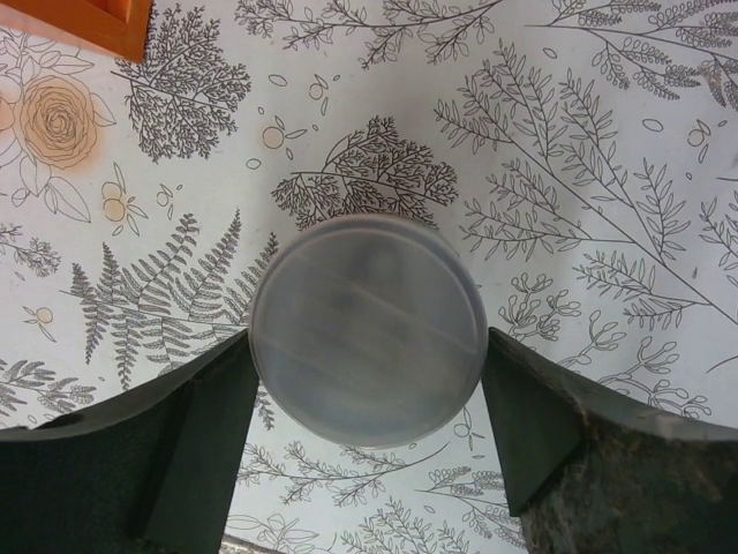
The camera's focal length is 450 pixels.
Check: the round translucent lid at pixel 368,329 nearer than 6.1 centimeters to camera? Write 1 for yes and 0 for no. 0
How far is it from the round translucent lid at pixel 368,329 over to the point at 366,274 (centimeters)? ~1.6 centimeters
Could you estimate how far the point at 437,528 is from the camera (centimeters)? ~21.3 centimeters
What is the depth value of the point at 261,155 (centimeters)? ~18.9 centimeters
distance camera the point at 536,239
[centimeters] ~18.2 centimeters
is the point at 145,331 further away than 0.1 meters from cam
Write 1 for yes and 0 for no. 1
